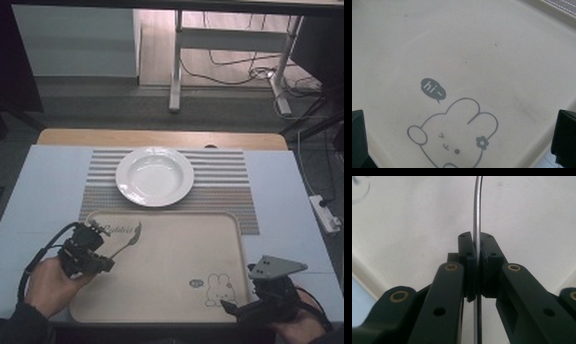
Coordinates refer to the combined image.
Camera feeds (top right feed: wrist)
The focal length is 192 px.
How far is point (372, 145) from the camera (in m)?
0.173
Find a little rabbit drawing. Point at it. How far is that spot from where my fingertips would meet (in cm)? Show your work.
Where the fingertips would meet: pixel (456, 116), depth ≈ 11.2 cm
Little rabbit drawing: pixel (453, 141), depth ≈ 17.3 cm
Forward = object depth - fingertip depth = 17.3 - 11.2 = 6.1 cm
Right of the fingertips ≈ 0.2 cm
Down from the fingertips ≈ 2.6 cm
Distance = √(forward² + right² + down²) = √(6.1² + 0.2² + 2.6²) = 6.6 cm
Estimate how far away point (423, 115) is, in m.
0.185
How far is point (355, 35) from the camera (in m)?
0.239
